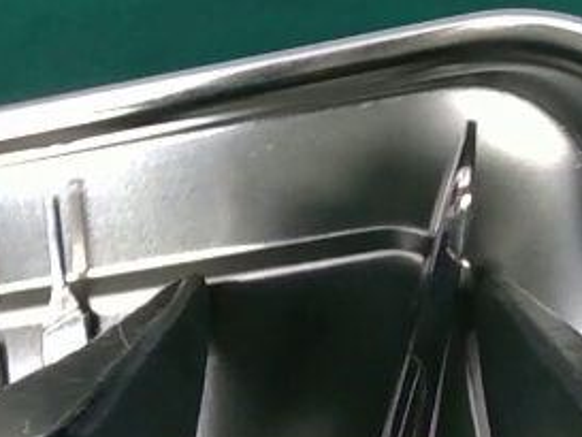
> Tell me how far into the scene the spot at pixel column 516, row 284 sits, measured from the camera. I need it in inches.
The spot at pixel column 516, row 284 sits about 5.5 in away.
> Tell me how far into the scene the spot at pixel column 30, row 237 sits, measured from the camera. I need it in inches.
The spot at pixel column 30, row 237 sits about 5.9 in away.
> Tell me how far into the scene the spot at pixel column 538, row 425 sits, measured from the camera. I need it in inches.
The spot at pixel column 538, row 425 sits about 3.8 in away.
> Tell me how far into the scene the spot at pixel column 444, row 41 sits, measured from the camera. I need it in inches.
The spot at pixel column 444, row 41 sits about 5.0 in away.
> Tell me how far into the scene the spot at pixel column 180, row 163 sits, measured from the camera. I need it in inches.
The spot at pixel column 180, row 163 sits about 5.6 in away.
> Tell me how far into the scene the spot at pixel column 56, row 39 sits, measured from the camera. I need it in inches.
The spot at pixel column 56, row 39 sits about 6.0 in away.
